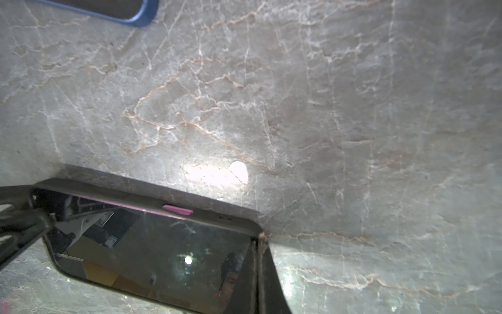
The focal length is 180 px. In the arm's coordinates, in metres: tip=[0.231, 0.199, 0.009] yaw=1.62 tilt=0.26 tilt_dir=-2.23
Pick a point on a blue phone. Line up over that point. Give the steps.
Blue phone: pixel (131, 12)
Going straight down, the gripper lands at: (258, 237)
Gap right in the picture ≈ -0.053 m
Gap up in the picture ≈ 0.106 m
Picture right, in the arm's axes = (cos(yaw), sin(yaw)) = (cos(1.62), sin(1.62)) = (-0.049, 0.999)
Picture up, in the arm's axes = (-sin(yaw), cos(yaw)) = (-0.999, -0.049)
Move = gap right * picture right + gap up * picture up = -0.053 * (-0.049, 0.999) + 0.106 * (-0.999, -0.049) = (-0.103, -0.058) m
New position = tip + move = (0.231, 0.199) + (-0.103, -0.058) = (0.128, 0.141) m
Distance to move = sqrt((-0.103)^2 + (-0.058)^2) = 0.118 m
Already lined up (within 0.02 m)? 0.118 >= 0.02, so no
